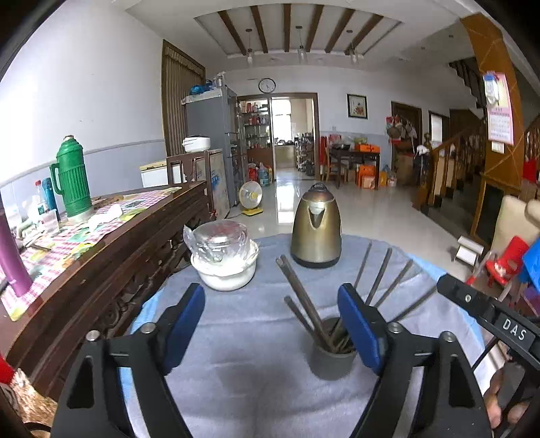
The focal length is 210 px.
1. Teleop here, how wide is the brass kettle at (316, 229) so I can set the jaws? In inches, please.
5.4 in.
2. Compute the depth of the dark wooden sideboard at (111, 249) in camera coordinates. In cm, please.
36.6 cm.
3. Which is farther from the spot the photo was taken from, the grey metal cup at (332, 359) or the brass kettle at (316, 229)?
The brass kettle.
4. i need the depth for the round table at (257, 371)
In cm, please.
31.0 cm.
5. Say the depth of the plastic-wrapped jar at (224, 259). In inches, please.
18.5 in.
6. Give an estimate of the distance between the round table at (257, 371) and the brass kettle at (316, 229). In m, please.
0.378 m.
